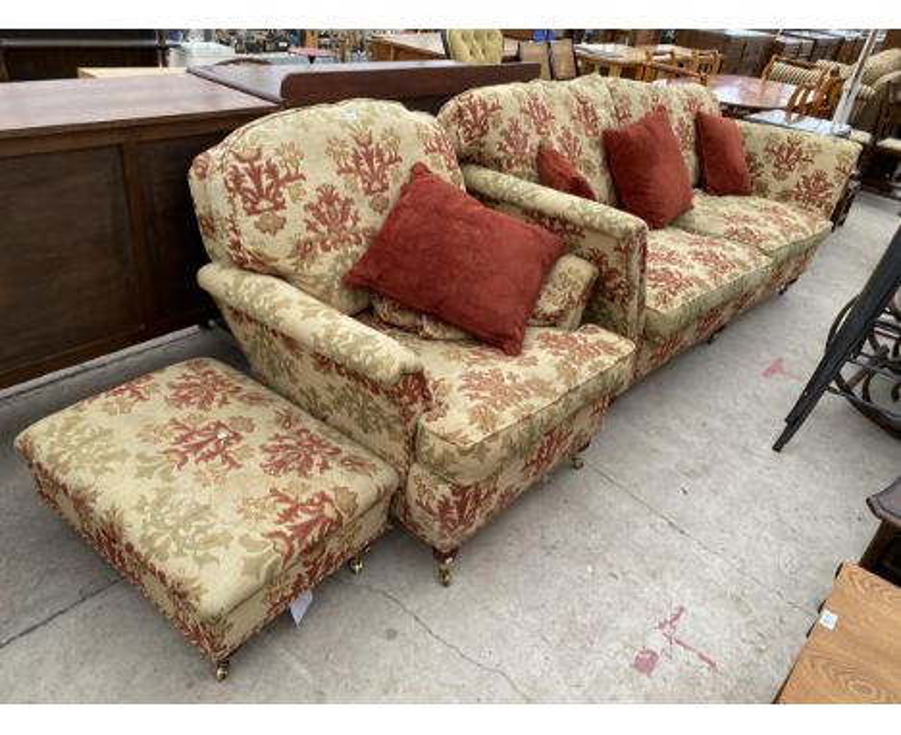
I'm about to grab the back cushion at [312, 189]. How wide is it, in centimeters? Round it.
~56cm
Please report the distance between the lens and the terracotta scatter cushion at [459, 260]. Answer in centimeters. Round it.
~201cm
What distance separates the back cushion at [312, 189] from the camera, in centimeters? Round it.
~197cm
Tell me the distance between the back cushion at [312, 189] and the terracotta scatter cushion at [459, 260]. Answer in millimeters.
~348mm
